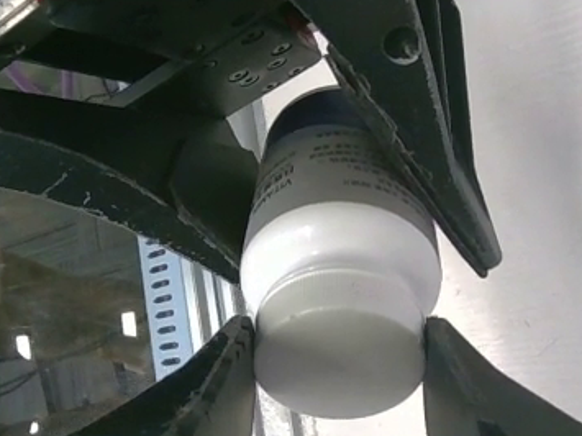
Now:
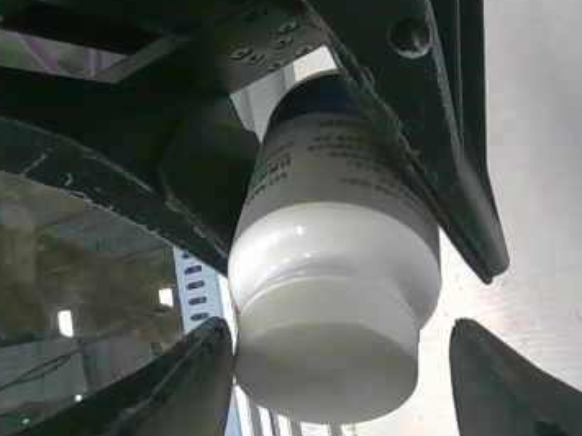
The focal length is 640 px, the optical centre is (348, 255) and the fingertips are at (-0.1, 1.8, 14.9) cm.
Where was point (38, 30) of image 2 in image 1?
[52, 59]
